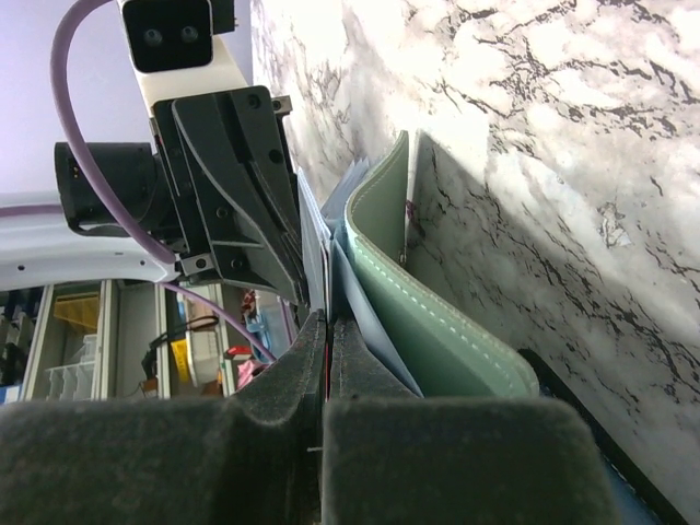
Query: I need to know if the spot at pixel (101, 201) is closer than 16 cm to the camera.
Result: no
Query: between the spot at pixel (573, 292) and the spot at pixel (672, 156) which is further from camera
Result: the spot at pixel (573, 292)
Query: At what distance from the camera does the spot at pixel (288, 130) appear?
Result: 46.6 cm
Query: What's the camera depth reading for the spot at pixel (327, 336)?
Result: 12.1 cm
